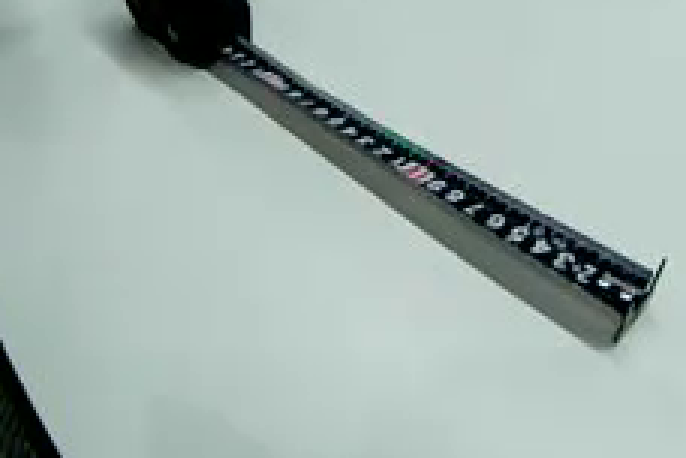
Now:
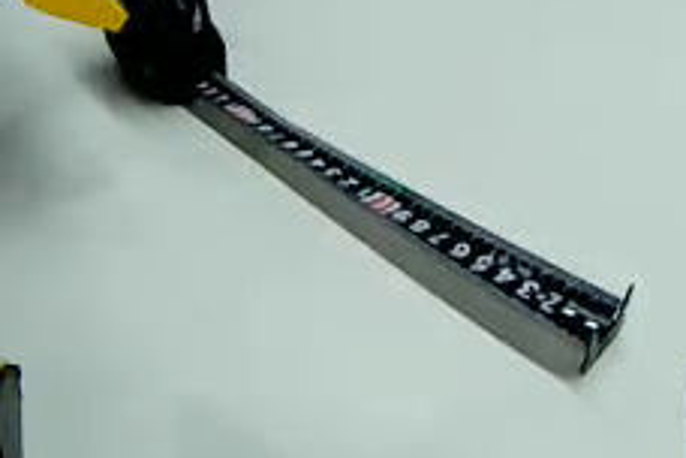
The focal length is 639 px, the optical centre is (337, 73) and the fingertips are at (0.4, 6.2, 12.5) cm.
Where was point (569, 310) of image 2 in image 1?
[603, 281]
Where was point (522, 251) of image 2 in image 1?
[557, 224]
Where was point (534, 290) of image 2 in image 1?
[569, 262]
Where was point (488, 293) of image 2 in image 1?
[524, 263]
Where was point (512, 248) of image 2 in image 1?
[548, 220]
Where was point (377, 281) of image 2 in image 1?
[409, 249]
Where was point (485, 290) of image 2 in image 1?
[521, 260]
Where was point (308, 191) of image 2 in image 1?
[339, 157]
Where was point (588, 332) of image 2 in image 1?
[622, 303]
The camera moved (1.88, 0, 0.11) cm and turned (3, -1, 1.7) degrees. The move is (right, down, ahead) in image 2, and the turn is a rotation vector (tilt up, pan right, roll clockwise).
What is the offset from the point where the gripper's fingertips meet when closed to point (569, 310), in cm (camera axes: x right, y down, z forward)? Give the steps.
Match in image 1: (603, 281)
Lens distortion: too large to triangulate
Estimated depth ≈ 18.6 cm
Right of the camera ≈ 7.4 cm
Down from the camera ≈ 7.6 cm
From the fingertips = (right, down, depth) − fingertips = (7.4, 7.6, 18.6) − (0.4, 6.2, 12.5) = (7.0, 1.4, 6.1) cm
Between the fingers? no
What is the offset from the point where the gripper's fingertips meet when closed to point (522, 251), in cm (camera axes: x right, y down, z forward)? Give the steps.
Match in image 1: (557, 224)
Lens distortion: large, but it mostly cancels out here
Corrected for the turn = (557, 224) rotated by (-3, 1, -1.7) degrees = (578, 254)
Parallax in x = 578 − 522 = 56 px
Pixels from centre = 578 − 337 = 241 px
Depth = (focal length × move right − pixels from centre × move ahead) ÷ parallax = (639 × 1.88 − 241 × 0.11) ÷ 56 = (1201.32 − 26.51) ÷ 56 = 1174.81 ÷ 56 = 21.0 cm
Right of the camera ≈ 6.4 cm
Down from the camera ≈ 6.2 cm
From the fingertips = (right, down, depth) − fingertips = (6.4, 6.2, 21.0) − (0.4, 6.2, 12.5) = (6.0, 0.0, 8.5) cm
Between the fingers? no
